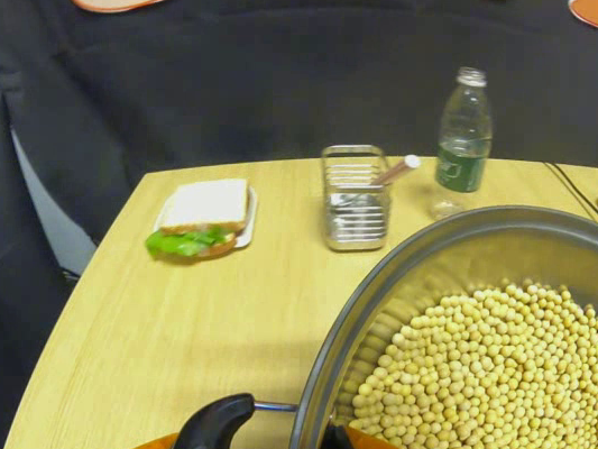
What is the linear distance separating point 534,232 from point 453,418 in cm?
13.2

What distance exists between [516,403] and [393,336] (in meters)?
0.090

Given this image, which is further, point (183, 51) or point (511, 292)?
point (183, 51)

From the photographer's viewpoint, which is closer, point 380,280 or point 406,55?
point 380,280

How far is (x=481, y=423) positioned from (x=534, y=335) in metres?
0.080

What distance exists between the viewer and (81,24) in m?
0.377

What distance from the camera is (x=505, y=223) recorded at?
0.186 meters

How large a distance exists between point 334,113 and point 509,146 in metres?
0.318

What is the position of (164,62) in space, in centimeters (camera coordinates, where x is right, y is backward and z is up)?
(-18.7, -45.7, 28.0)

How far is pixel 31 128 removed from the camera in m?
0.518

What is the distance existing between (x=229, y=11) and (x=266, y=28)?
0.187ft

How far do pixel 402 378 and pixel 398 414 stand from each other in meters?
0.022

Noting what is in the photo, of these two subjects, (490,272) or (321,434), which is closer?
(321,434)

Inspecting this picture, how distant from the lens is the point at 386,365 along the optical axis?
17.4 centimetres

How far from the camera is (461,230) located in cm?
18.2

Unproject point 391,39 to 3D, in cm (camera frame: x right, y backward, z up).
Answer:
(13.4, -42.7, 29.3)

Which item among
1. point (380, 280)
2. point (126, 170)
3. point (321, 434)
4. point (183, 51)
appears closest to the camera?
point (321, 434)

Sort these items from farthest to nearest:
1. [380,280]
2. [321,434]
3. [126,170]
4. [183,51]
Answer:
1. [126,170]
2. [183,51]
3. [380,280]
4. [321,434]

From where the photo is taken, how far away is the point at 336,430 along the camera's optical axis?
0.116 metres

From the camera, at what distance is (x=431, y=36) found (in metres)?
0.413

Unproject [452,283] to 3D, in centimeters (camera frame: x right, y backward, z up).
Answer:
(9.3, -19.9, -3.7)

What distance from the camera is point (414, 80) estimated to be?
0.477 metres

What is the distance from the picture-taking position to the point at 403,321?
18.9 centimetres
